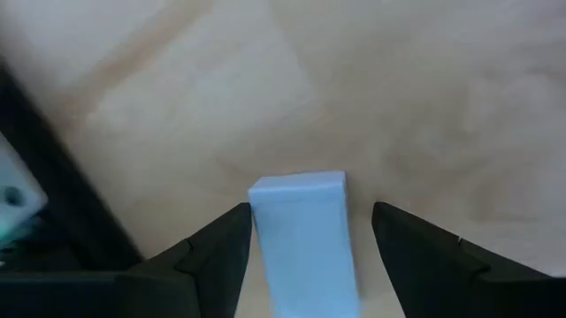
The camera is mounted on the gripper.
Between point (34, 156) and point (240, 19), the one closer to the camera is point (240, 19).
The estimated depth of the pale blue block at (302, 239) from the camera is 108 mm.
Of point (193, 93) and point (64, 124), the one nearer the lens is point (193, 93).
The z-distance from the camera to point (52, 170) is 132 mm.
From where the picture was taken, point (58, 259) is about 114 mm away.
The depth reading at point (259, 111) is 111 mm.
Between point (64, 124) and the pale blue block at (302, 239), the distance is 125 mm.
